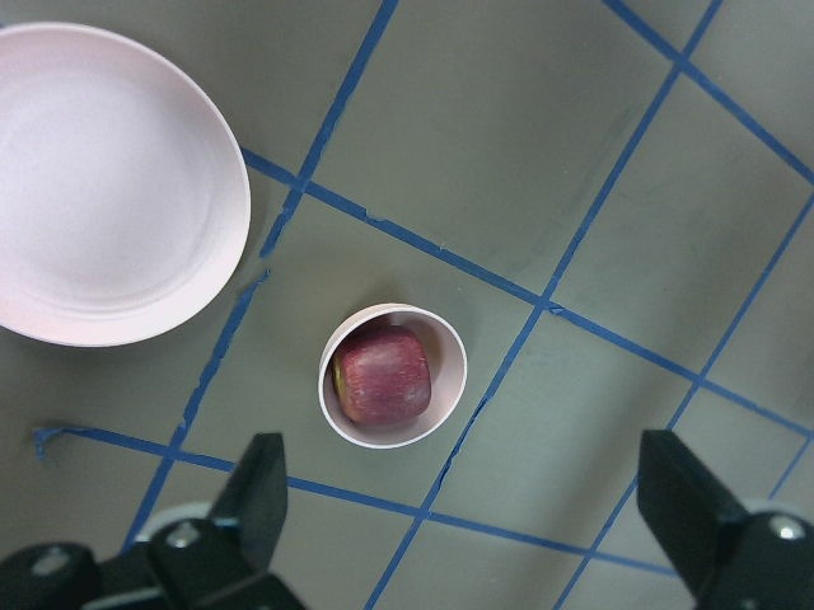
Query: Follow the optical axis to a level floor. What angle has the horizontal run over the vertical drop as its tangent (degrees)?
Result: about 28°
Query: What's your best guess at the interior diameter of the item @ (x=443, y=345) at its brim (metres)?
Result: about 0.110 metres
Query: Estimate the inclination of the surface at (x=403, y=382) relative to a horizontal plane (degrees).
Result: about 16°
